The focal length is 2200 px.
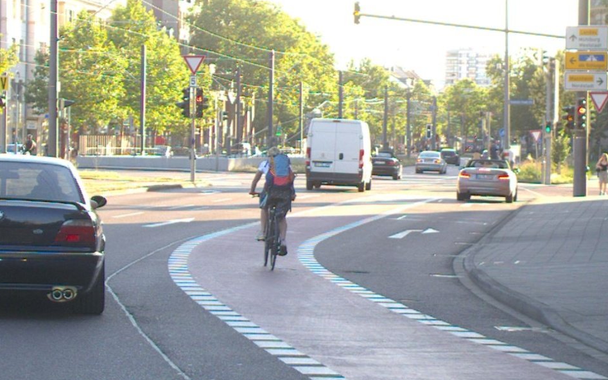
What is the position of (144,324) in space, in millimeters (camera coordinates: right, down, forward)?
(-1318, 1099, 18109)

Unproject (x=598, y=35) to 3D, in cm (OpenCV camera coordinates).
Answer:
(1035, -540, 7744)

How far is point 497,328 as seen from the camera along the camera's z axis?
62.5 feet

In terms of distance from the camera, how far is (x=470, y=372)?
14767mm

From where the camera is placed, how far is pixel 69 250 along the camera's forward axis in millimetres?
18084

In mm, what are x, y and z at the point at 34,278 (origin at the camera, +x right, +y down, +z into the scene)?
(-2217, 726, 18049)

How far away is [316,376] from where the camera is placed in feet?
46.3

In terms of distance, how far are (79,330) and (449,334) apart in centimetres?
308

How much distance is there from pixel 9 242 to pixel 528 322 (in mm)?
4988

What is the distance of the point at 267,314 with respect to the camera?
19532 mm

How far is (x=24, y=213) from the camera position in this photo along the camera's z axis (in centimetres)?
1807

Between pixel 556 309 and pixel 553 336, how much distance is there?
2.44 m

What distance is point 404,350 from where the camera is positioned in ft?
53.7

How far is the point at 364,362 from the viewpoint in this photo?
15157 mm

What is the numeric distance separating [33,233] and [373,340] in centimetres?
301

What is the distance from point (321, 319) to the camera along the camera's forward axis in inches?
764
